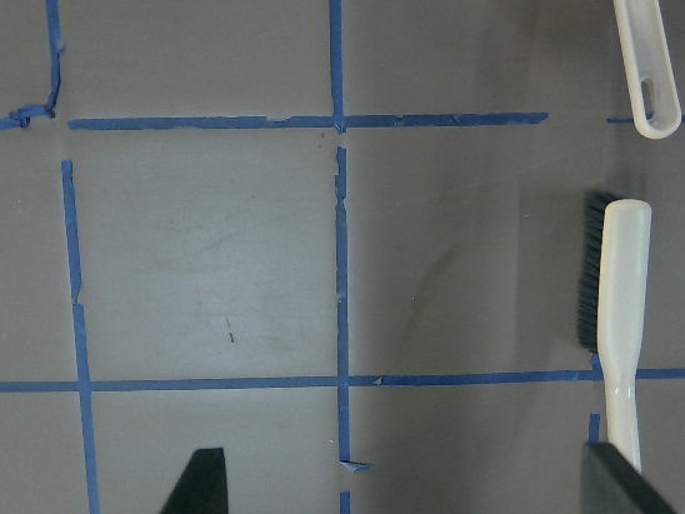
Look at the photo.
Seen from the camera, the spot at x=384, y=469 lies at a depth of 56.2 centimetres.
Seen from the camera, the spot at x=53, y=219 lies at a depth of 52.4 centimetres.
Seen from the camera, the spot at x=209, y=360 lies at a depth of 54.5 centimetres.
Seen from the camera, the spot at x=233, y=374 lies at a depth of 54.7 centimetres.
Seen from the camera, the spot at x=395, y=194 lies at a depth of 51.9 centimetres.
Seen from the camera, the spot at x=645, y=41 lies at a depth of 47.2 centimetres.
